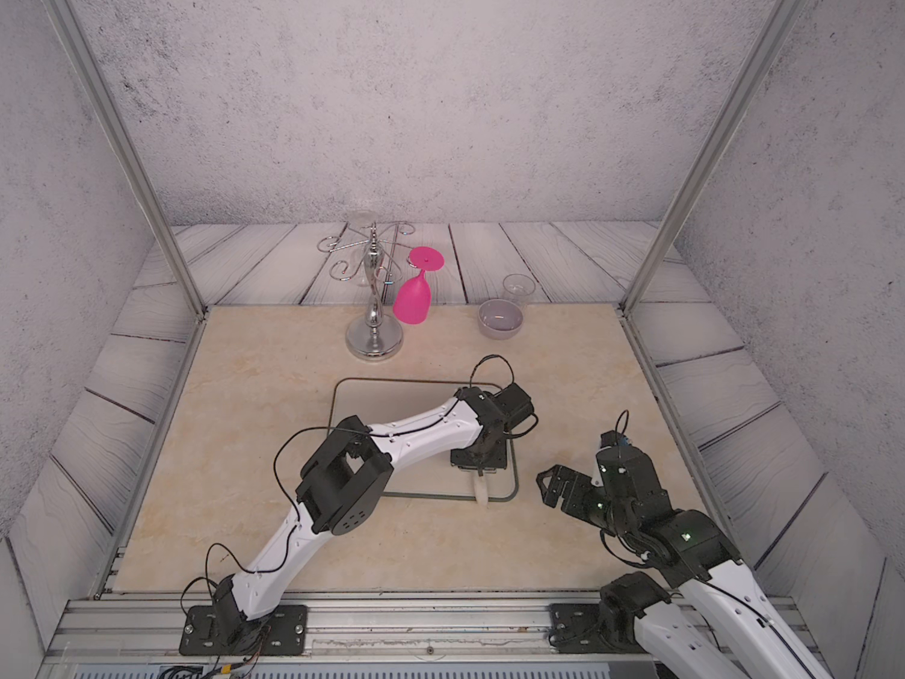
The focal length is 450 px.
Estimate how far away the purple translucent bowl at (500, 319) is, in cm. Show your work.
Opposite edges: (477, 319), (523, 319)
Physical span: about 11.4 cm
Span in the image = 523 - 477 = 46 px
Distance from the camera = focal length * physical span / span in the image = 450 * 11.4 / 46 = 111.5 cm
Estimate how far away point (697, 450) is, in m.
1.008
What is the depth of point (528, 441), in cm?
96.5
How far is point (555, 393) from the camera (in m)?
1.059
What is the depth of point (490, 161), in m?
0.964
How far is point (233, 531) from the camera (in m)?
0.857
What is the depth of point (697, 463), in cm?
98.5
